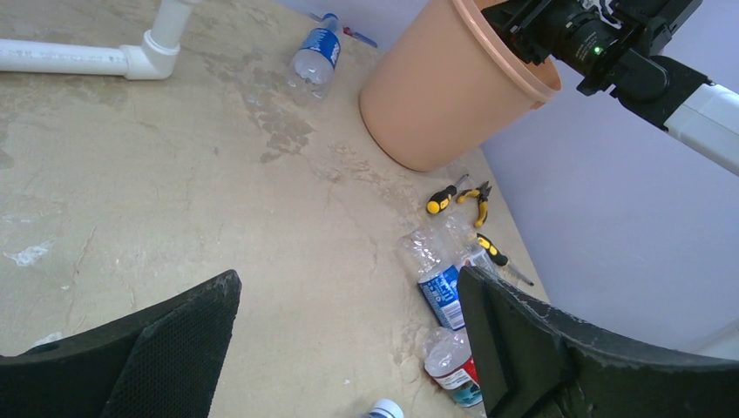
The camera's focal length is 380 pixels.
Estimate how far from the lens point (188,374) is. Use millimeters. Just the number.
102

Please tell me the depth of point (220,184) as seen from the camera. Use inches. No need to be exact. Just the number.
16

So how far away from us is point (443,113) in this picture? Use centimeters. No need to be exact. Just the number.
55

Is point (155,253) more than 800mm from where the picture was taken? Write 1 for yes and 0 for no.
0

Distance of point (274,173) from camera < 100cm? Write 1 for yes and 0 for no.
1

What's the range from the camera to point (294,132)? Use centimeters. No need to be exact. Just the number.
52

